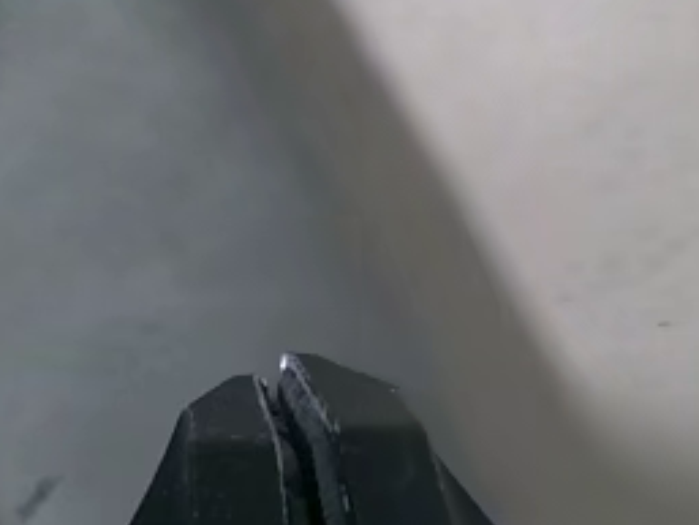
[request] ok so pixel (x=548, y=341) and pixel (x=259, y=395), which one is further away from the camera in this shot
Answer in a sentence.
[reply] That's pixel (x=548, y=341).
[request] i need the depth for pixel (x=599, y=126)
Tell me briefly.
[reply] Somewhere near 152mm.
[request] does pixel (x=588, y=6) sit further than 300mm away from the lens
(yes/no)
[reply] No.
